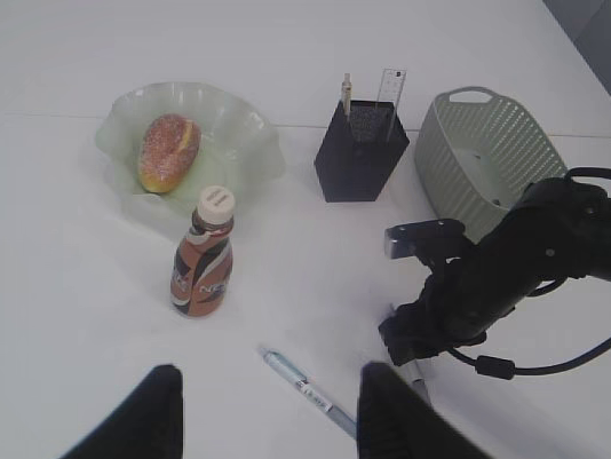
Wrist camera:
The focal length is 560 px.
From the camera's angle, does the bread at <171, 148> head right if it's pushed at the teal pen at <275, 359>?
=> yes
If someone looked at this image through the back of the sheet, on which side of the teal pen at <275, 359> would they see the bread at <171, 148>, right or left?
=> right
